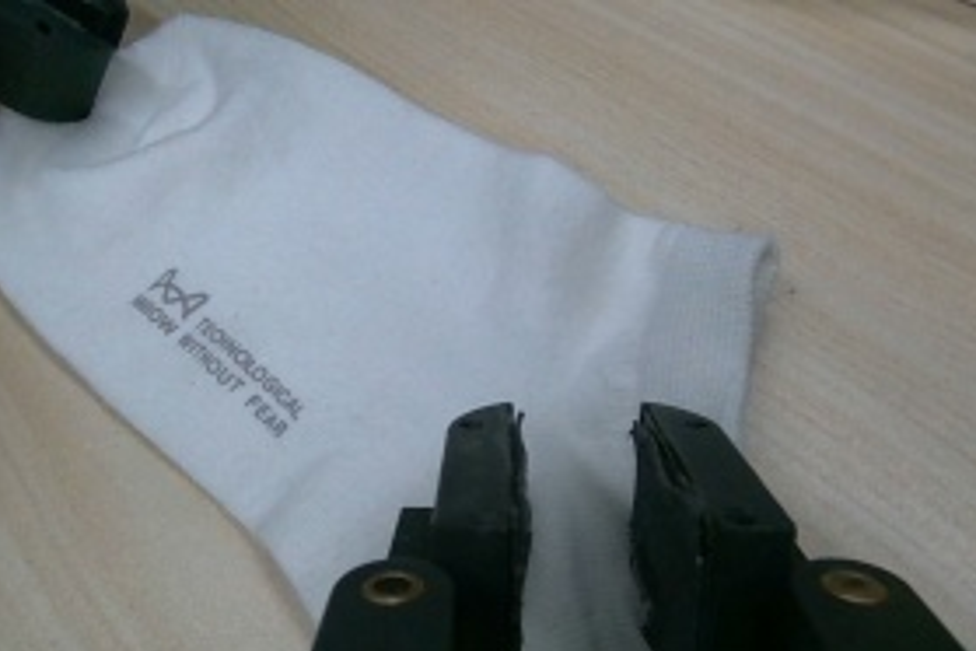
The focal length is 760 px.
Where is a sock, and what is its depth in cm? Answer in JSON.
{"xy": [313, 274], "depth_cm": 13.8}
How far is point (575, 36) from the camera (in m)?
0.155
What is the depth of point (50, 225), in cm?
15.3
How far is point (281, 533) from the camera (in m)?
0.122
